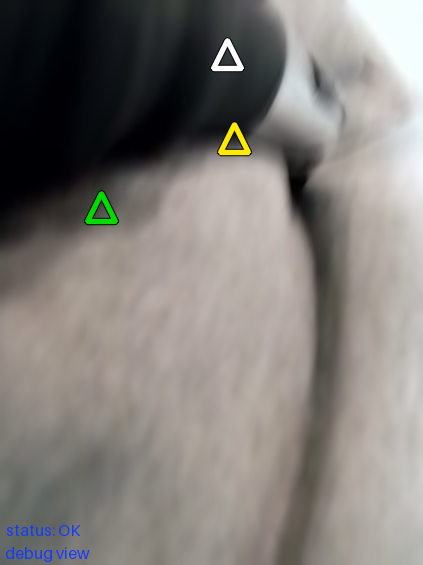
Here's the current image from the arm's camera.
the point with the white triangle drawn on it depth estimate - 69 mm
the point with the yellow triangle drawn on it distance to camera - 73 mm
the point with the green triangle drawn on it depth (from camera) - 63 mm
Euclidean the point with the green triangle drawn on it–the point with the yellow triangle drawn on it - 26 mm
